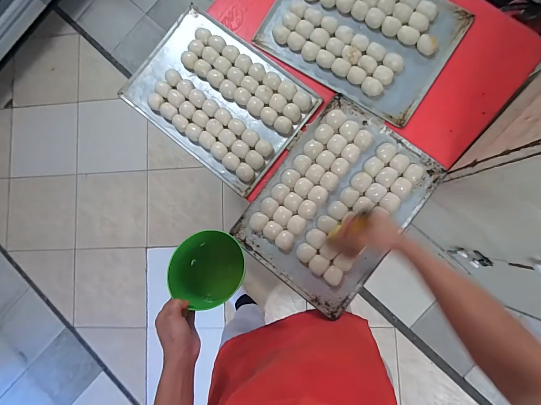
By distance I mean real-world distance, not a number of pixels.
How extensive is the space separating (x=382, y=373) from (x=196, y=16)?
0.946m

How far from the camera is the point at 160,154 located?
1509 millimetres

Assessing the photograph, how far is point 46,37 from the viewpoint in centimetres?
157.6

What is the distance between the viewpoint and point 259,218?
0.724 m

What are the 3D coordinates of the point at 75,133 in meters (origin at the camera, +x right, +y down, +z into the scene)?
(-1.048, -0.371, 1.562)

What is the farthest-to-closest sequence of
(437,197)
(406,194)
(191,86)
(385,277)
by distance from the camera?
(385,277) → (437,197) → (191,86) → (406,194)

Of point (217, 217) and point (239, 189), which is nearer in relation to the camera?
point (239, 189)

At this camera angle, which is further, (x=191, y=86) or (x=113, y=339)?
(x=113, y=339)

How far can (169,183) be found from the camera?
4.892ft

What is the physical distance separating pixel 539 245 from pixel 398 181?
0.347m

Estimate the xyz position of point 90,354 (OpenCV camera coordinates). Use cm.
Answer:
(-92.3, 77.9, 148.6)

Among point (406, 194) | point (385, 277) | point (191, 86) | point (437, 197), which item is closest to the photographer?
point (406, 194)

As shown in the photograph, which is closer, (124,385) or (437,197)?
(437,197)

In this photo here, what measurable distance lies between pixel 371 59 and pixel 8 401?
2.294m

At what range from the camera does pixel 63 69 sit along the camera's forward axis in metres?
1.570

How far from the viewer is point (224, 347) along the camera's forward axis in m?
0.759

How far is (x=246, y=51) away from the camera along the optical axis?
759mm

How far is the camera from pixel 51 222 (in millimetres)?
1506

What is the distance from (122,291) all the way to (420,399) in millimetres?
1504

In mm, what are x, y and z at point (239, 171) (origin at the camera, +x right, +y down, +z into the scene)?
(-79, -79, 735)

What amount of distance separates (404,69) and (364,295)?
3.406 ft

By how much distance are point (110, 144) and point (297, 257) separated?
1295 millimetres

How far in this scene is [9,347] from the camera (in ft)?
4.960
